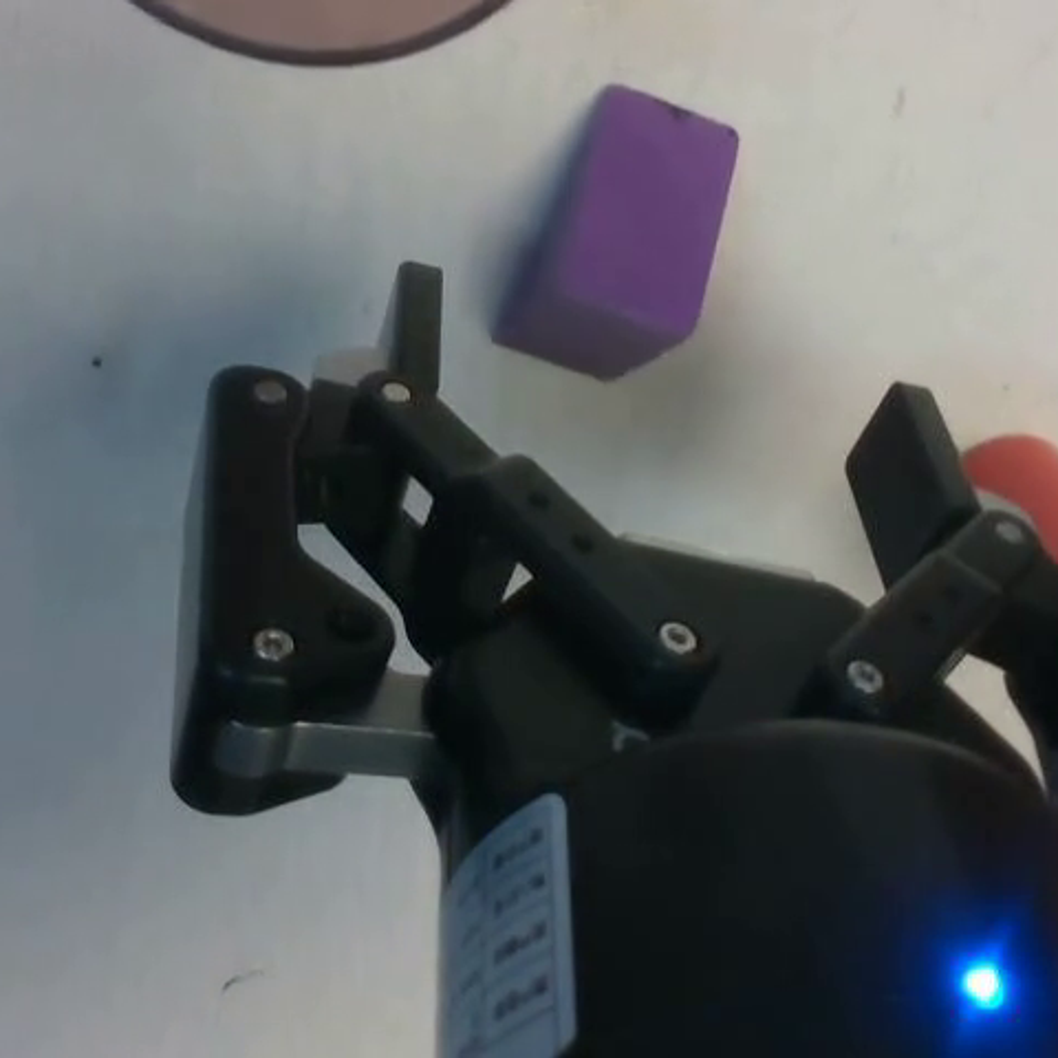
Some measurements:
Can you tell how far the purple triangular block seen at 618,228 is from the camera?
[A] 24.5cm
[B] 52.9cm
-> [A] 24.5cm
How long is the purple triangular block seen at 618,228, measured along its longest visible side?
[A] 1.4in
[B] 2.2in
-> [B] 2.2in
